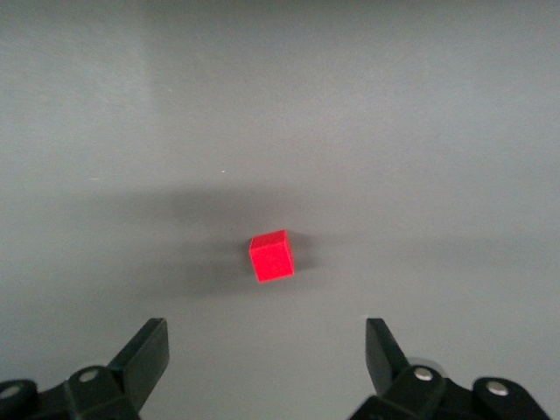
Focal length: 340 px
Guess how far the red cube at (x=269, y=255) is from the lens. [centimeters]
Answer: 30.2
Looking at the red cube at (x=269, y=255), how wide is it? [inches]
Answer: 1.4
